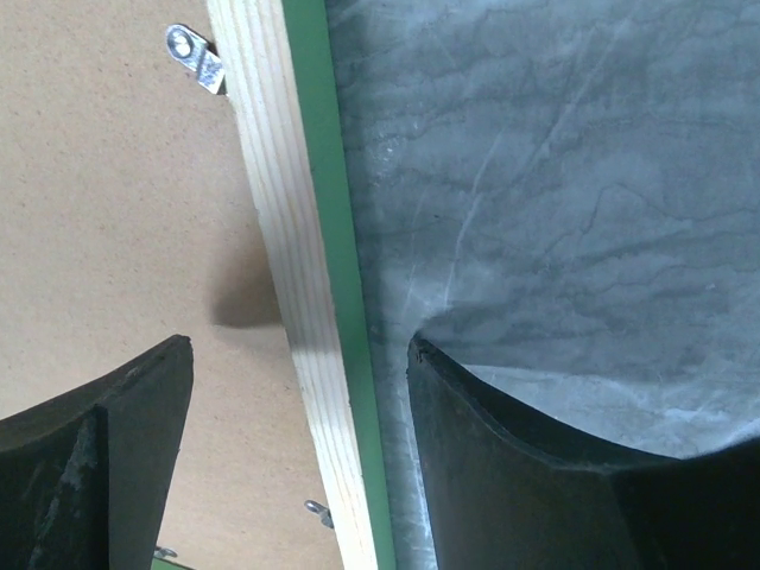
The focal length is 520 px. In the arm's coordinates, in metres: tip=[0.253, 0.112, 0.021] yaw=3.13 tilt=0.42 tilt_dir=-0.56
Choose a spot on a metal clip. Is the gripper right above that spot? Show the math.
Metal clip: pixel (191, 50)
Going straight down, the gripper lands at: (298, 347)
Offset right in the picture ≈ -0.026 m
Offset up in the picture ≈ 0.077 m
Picture right, in the arm's axes = (cos(yaw), sin(yaw)) = (cos(3.13), sin(3.13)) = (-1.000, 0.012)
Picture up, in the arm's axes = (-sin(yaw), cos(yaw)) = (-0.012, -1.000)
Move = offset right × picture right + offset up × picture up = -0.026 × (-1.000, 0.012) + 0.077 × (-0.012, -1.000) = (0.025, -0.077) m
Goal = tip + move = (0.253, 0.112) + (0.025, -0.077) = (0.278, 0.035) m
Length of the move = √(0.025² + (-0.077)²) = 0.081 m
Lined up (within 0.02 m)? 0.081 ≥ 0.02, so no
